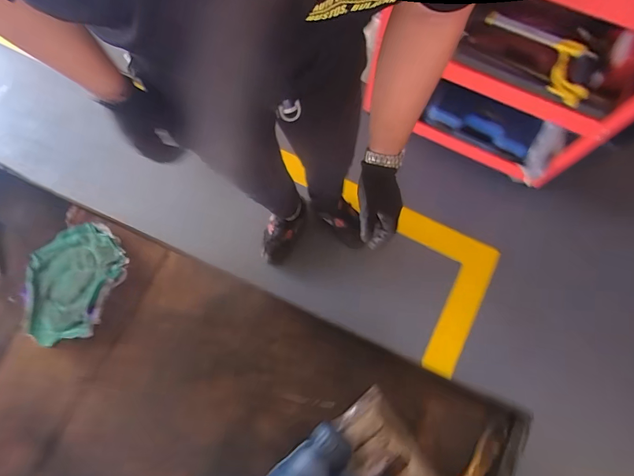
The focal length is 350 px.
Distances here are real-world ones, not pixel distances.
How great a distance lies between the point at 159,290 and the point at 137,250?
0.229 feet

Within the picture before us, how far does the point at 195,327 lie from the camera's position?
45.2 centimetres

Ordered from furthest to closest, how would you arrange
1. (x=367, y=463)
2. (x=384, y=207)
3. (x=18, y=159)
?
(x=18, y=159), (x=384, y=207), (x=367, y=463)

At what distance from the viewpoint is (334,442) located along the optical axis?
35.9cm

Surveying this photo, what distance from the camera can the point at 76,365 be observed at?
44.0cm

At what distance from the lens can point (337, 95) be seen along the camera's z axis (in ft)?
3.77

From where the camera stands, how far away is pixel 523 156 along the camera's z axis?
121.2cm

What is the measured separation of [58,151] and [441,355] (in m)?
1.72

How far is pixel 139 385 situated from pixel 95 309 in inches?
4.31

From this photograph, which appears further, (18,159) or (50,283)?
(18,159)

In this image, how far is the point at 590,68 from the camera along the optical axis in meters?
1.01

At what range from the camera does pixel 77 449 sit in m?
0.42

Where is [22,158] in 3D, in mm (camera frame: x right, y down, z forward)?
(-1188, -321, 1401)

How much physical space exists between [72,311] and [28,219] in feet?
0.59

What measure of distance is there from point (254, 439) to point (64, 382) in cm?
24.8

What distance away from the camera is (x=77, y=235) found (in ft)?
1.59

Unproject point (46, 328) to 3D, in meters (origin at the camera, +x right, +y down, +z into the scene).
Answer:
(-0.343, 0.115, 0.441)

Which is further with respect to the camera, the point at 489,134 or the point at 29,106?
the point at 29,106

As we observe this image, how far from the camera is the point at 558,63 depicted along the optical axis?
0.96 m

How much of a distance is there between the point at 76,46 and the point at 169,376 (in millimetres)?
455

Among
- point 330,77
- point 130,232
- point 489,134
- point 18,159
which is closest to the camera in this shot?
point 130,232

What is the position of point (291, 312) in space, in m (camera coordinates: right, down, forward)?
(-0.034, 0.100, 0.470)
